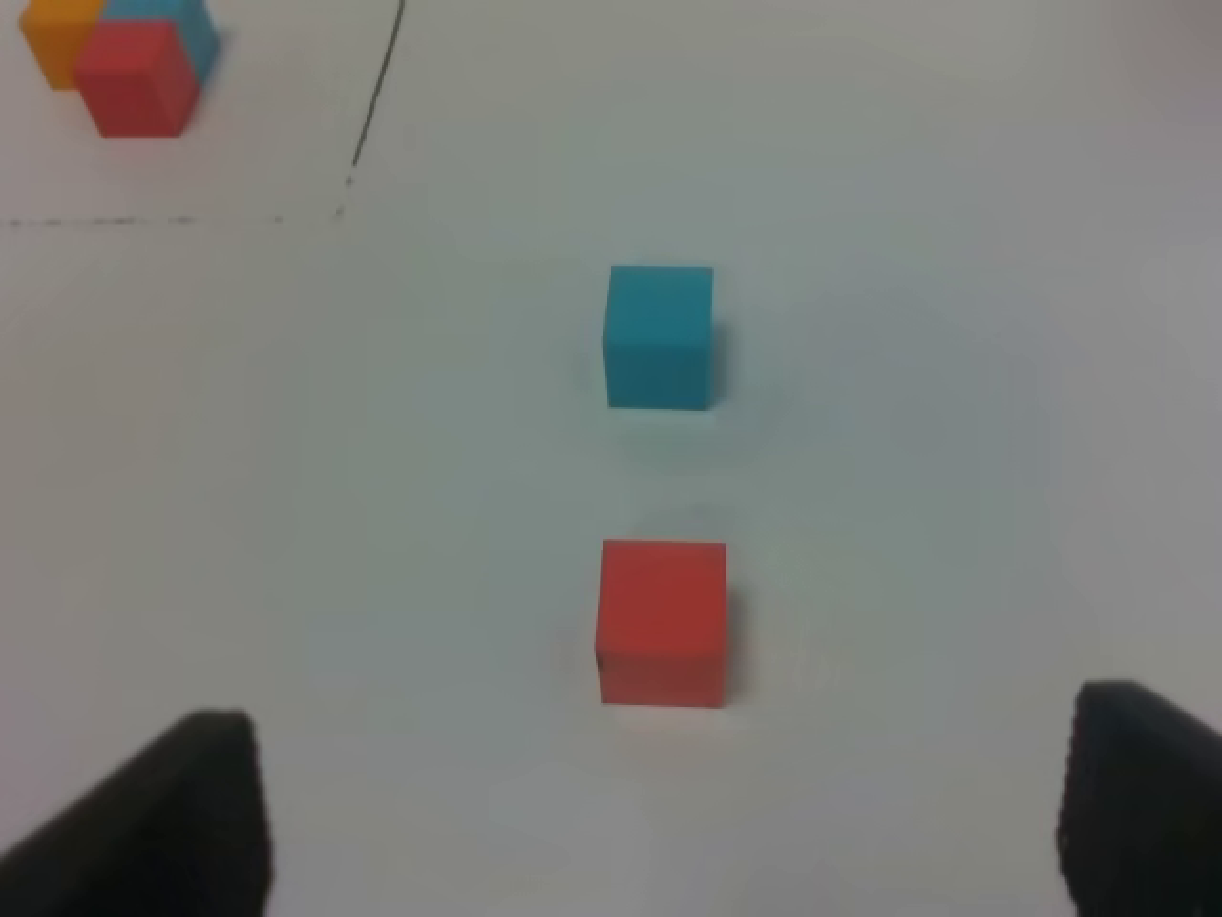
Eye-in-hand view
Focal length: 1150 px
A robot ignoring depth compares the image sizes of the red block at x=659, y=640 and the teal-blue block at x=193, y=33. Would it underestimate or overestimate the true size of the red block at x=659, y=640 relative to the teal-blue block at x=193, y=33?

overestimate

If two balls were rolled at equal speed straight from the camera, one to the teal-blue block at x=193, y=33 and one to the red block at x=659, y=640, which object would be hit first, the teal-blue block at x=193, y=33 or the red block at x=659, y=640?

the red block

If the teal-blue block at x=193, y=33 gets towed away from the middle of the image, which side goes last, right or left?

right

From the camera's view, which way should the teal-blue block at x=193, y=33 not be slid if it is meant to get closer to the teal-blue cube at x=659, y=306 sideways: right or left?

left

